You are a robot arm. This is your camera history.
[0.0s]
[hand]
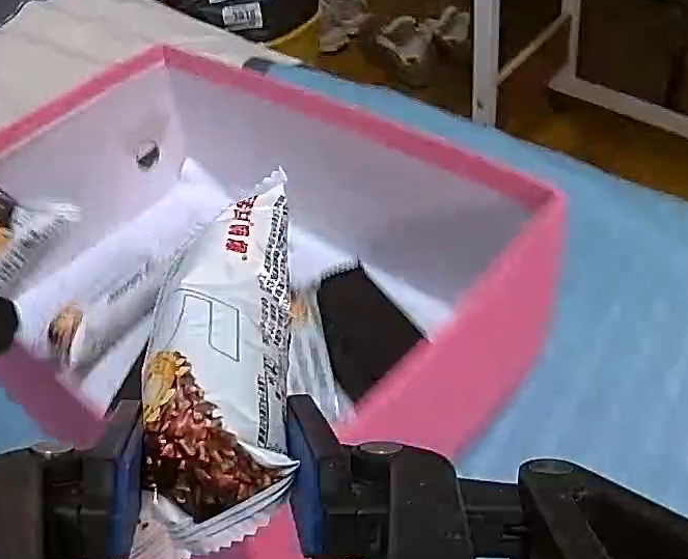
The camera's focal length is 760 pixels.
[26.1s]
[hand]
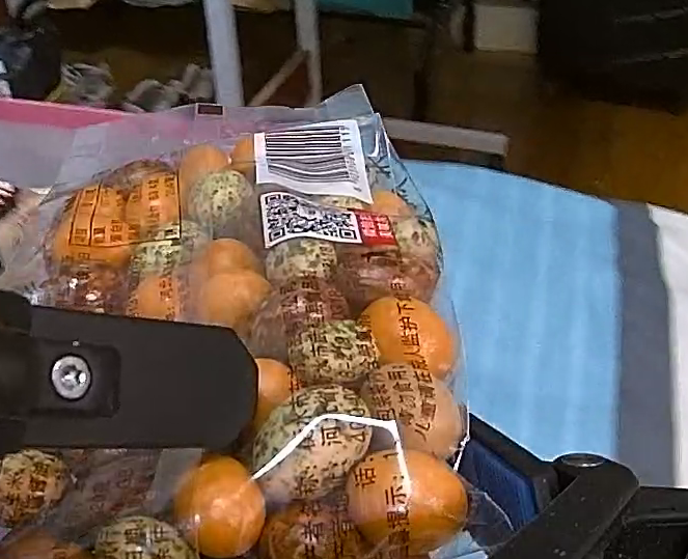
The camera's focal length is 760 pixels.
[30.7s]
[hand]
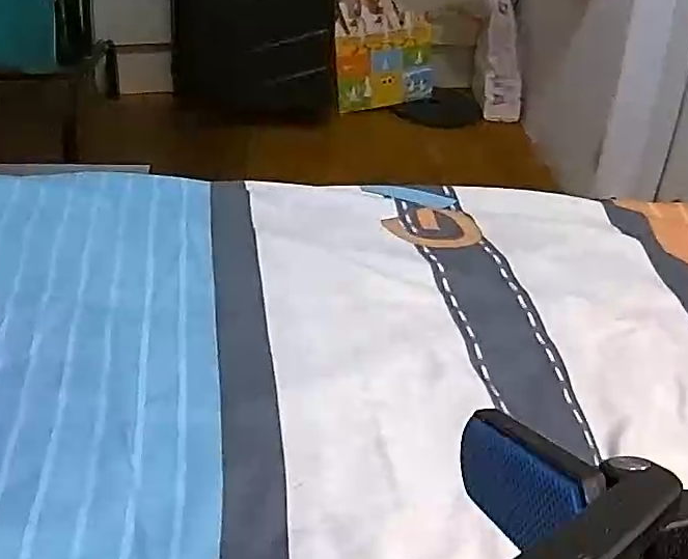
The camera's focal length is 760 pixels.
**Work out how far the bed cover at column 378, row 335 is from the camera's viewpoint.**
0.499 m, roughly.

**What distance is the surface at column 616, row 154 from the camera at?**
Depth: 1.445 m.

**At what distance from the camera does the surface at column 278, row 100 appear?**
Estimated at 1.706 m.

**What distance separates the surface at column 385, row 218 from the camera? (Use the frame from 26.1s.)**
Roughly 0.162 m from the viewpoint.

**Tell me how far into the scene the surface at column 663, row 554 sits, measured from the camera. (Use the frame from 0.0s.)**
Maybe 0.080 m.

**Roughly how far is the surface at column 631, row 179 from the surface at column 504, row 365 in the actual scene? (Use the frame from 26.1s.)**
Best guess: 1.053 m.

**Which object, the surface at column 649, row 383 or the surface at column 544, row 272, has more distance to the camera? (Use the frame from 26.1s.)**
the surface at column 544, row 272

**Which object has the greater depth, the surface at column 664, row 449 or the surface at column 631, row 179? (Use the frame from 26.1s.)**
Farther: the surface at column 631, row 179

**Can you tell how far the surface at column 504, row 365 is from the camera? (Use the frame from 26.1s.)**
Looks like 0.396 m.

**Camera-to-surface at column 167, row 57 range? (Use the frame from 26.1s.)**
About 1.663 m.

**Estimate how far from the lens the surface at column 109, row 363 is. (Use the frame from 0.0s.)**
0.415 m.

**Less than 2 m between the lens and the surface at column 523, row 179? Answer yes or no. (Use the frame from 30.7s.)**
yes

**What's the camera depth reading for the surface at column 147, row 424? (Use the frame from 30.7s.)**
Roughly 0.420 m from the viewpoint.

